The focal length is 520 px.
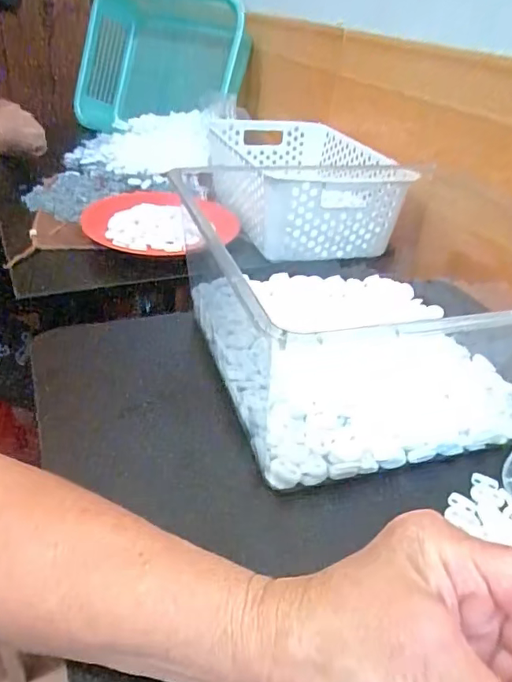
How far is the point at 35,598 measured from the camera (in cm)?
23.1

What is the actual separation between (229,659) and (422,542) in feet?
0.286

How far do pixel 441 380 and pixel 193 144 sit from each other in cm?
77.9

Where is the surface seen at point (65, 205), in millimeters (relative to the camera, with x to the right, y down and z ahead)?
(-265, -189, 726)

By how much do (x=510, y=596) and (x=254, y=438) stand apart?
216mm

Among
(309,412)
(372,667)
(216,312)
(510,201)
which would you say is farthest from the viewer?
(510,201)

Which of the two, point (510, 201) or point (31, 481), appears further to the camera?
point (510, 201)

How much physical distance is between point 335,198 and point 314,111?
634 millimetres

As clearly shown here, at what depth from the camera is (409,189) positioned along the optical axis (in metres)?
0.636

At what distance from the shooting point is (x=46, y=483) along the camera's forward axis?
0.273 metres

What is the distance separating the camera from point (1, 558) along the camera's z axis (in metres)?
0.239

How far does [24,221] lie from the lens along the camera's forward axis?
73.0 centimetres

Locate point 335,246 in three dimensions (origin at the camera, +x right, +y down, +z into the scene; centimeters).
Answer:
(10.3, -12.1, 67.2)

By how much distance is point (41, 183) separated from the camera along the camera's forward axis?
782mm

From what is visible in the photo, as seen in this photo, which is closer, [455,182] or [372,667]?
[372,667]

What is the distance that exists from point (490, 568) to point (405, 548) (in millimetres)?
31

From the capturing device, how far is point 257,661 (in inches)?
7.65

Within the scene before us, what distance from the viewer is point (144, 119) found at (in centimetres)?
110.6

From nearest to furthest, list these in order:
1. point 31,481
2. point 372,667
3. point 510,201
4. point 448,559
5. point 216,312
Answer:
point 372,667
point 448,559
point 31,481
point 216,312
point 510,201

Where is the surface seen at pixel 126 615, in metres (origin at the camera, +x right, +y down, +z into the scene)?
(-0.055, 0.116, 0.220)

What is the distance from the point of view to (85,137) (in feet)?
3.502

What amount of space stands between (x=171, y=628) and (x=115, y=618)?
28 mm

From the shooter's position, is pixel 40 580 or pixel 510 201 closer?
pixel 40 580
